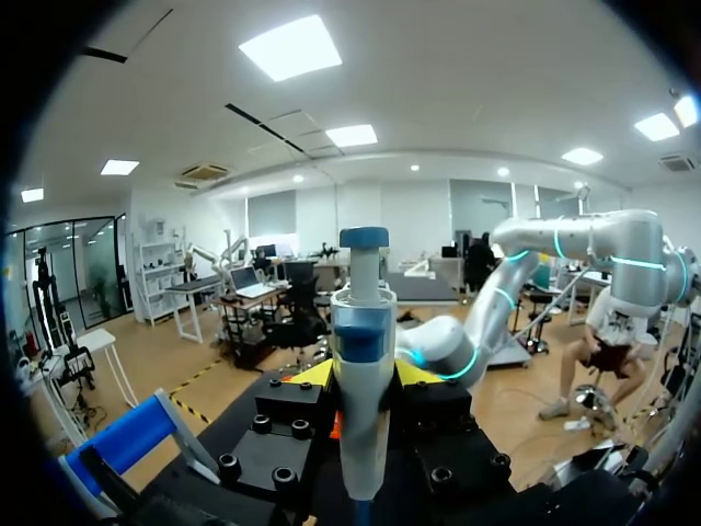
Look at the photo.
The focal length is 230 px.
> The surface at column 167, row 328 is further than the surface at column 365, row 340 by how much?
2.77 m
> Which one is less deep in the scene, the surface at column 463, row 100 or the surface at column 321, row 175?
the surface at column 463, row 100
> What's the front-to-back distance from the surface at column 498, row 368 to the surface at column 162, row 300, relative to the camera?
1.40 m
> what is distance of the surface at column 179, row 265 to the camera
3.66 m
> I'm wondering how far the surface at column 321, row 175 is from the surface at column 167, row 328.
4.11 m
> How far does the surface at column 162, row 300 sit from the surface at column 179, row 265?
0.82 m
